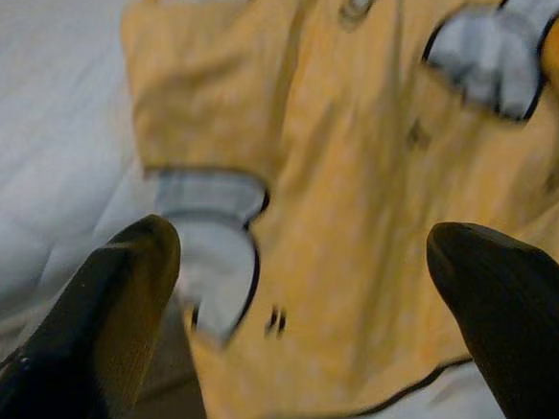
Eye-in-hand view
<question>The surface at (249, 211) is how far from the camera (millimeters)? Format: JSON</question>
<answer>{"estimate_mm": 349}</answer>
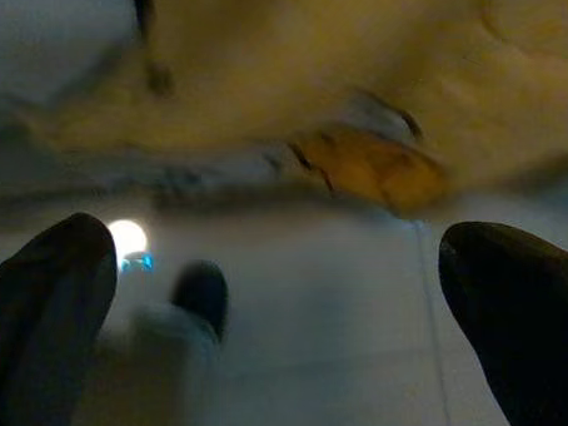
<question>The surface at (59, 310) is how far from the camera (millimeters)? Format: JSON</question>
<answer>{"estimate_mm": 71}</answer>
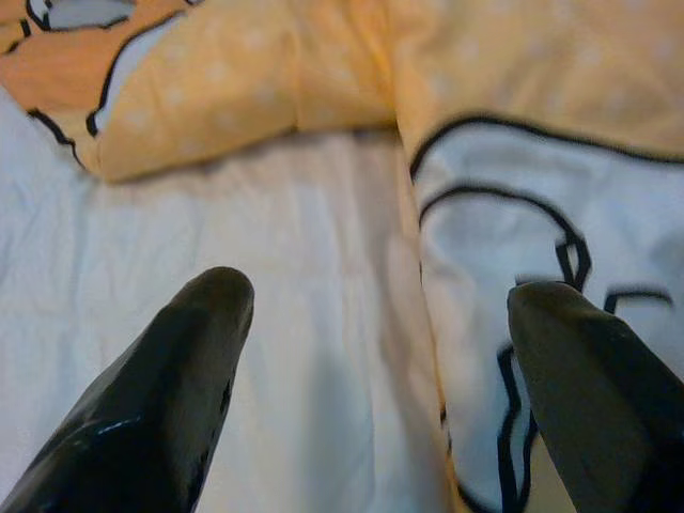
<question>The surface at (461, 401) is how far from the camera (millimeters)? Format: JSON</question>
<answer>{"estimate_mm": 152}</answer>
